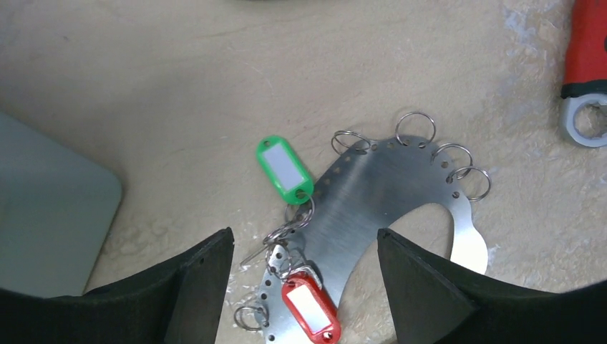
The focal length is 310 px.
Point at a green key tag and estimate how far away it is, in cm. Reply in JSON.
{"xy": [291, 180], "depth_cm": 19.4}
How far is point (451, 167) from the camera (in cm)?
18.6
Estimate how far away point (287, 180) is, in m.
0.195
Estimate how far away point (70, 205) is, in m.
0.164
